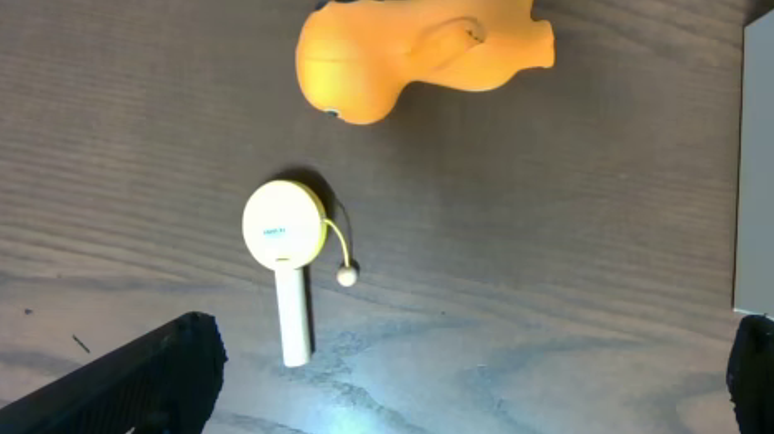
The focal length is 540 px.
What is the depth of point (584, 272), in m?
0.327
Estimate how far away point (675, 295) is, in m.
0.330
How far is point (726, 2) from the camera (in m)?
0.361
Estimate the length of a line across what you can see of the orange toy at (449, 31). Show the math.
Real size ≈ 13.1 cm
Endpoints: (300, 85), (531, 3)
Size in the image = sqrt((531 - 300)^2 + (85 - 3)^2) = 245 px
